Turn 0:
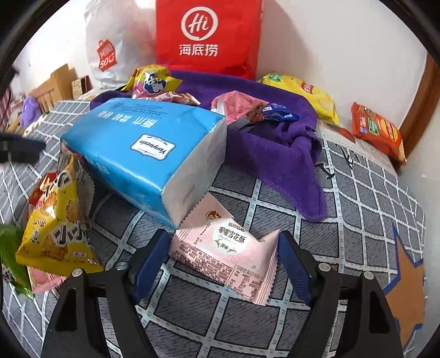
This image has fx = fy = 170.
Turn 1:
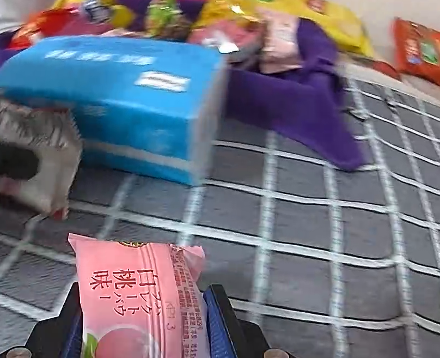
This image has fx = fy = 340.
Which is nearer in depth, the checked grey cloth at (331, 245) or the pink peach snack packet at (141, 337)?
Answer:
The pink peach snack packet.
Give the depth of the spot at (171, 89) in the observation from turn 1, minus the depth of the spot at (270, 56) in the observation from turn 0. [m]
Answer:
-0.138 meters.
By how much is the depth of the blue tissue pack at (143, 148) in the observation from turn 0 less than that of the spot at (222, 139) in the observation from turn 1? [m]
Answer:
0.146 meters.
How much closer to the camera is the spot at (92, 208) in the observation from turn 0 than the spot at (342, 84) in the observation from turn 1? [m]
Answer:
0.143 meters.
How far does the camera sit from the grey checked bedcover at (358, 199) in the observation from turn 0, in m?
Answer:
About 0.153 meters.
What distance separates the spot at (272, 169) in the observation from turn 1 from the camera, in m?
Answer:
About 0.221 meters.
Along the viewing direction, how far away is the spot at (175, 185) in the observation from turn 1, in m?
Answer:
About 0.201 meters.
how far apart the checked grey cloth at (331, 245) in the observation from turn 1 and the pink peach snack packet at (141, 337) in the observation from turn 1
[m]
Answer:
About 0.129 meters.
